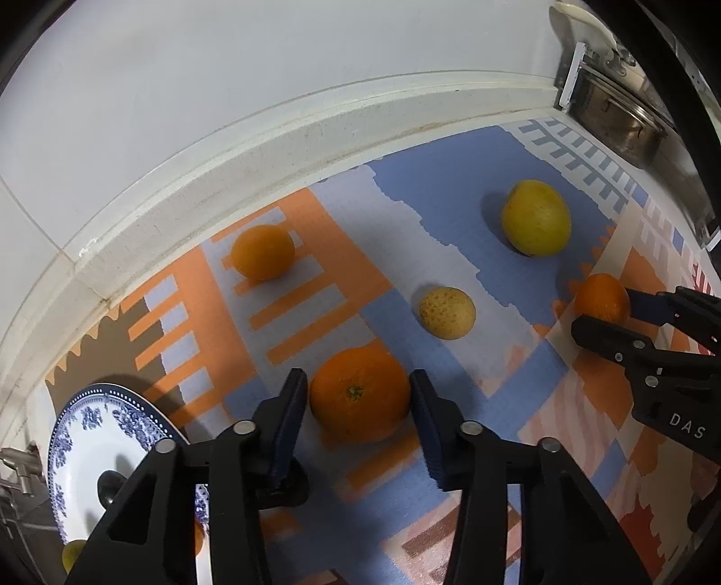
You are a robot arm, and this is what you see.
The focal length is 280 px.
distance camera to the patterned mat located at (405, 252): 16 cm.
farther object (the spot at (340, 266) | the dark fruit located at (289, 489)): The spot at (340, 266).
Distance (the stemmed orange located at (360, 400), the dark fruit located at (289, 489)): 5 cm.
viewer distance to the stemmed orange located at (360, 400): 9 cm.
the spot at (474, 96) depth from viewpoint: 23 cm.
